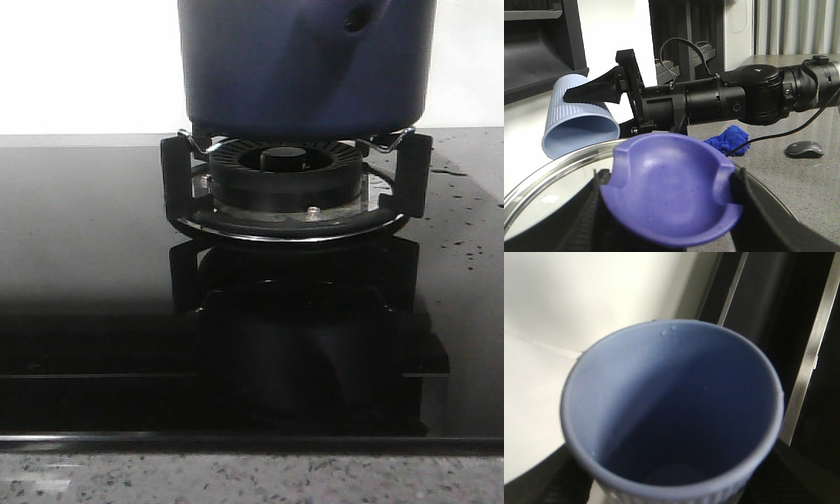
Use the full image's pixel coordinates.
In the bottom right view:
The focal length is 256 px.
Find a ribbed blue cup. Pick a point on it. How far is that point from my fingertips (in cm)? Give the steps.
Where the fingertips would meet: at (675, 442), depth: about 11.7 cm
Ribbed blue cup: at (672, 410), depth: about 14.2 cm
Forward = object depth - fingertip depth = 14.2 - 11.7 = 2.5 cm
Right of the fingertips: about -0.1 cm
Down from the fingertips: about -1.1 cm
Distance = sqrt(forward^2 + right^2 + down^2) = sqrt(2.5^2 + (-0.1)^2 + (-1.1)^2) = 2.7 cm
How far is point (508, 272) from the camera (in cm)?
33.6
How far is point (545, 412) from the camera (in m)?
0.34
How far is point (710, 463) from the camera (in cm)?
14.0
